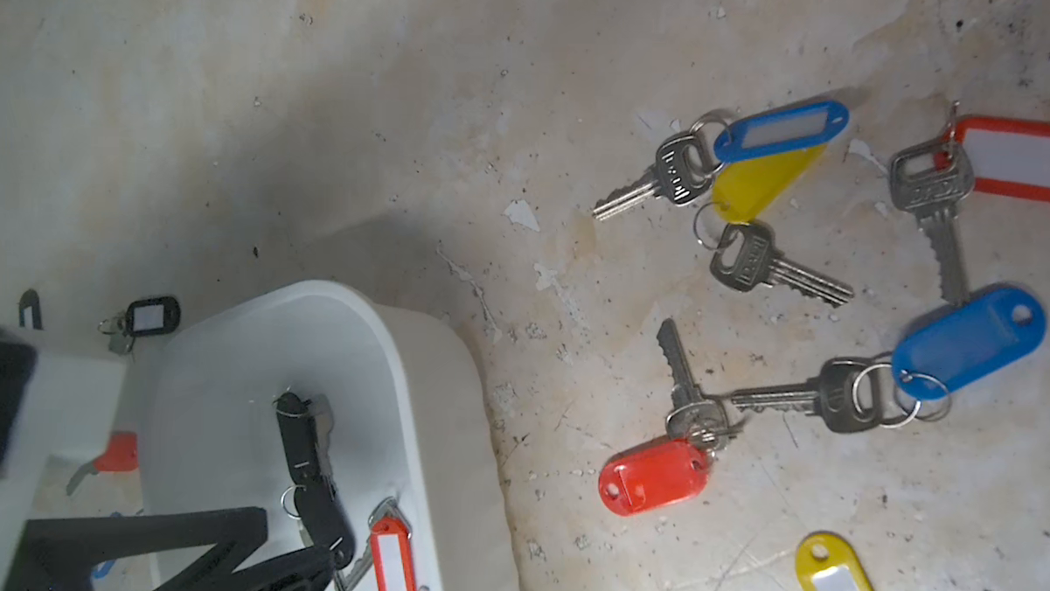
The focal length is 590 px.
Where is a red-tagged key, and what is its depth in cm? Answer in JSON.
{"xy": [657, 473], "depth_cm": 23.7}
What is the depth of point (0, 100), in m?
0.45
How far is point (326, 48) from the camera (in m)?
0.31
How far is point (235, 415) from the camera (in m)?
0.29
